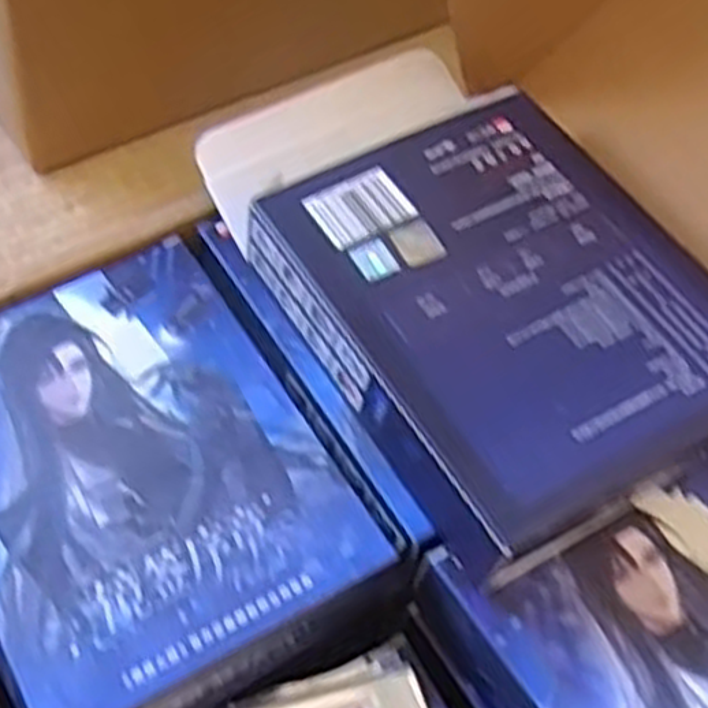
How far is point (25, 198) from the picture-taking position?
44.1 centimetres

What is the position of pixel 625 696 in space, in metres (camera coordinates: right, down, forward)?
(0.063, 0.082, 0.270)

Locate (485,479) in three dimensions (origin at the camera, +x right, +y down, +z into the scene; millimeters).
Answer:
(31, 30, 262)

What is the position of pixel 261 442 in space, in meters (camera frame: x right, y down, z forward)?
(-0.027, 0.024, 0.290)

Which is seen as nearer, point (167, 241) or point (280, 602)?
point (280, 602)

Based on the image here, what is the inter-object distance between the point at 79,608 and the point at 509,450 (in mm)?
115

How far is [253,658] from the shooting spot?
27.6 cm

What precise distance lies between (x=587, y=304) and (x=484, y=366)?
3.6 cm

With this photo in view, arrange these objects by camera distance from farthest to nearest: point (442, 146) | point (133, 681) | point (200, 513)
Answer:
point (442, 146) > point (200, 513) > point (133, 681)

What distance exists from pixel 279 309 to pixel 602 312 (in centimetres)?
9.1

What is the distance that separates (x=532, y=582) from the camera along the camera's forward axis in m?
0.281

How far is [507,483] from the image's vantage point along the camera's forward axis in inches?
10.26

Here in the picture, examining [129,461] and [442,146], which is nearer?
[129,461]

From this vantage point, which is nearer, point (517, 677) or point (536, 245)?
point (517, 677)

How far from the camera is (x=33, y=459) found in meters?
0.278

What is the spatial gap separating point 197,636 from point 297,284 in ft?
0.326

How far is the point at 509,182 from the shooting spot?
12.24 inches

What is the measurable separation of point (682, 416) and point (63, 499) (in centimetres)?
16.2

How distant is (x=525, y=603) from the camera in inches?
10.93

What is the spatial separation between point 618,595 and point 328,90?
17.7 cm

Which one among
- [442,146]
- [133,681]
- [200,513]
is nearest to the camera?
[133,681]

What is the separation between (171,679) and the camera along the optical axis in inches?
9.99

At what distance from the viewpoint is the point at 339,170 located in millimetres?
304
